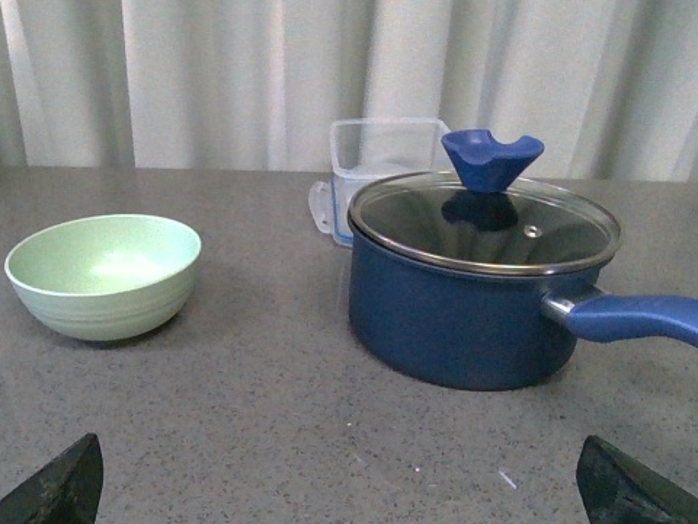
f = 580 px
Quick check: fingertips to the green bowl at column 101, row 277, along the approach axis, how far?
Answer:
340 millimeters
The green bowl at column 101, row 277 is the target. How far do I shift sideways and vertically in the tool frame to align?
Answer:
left by 153 millimeters, down by 132 millimeters
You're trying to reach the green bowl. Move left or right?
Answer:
left
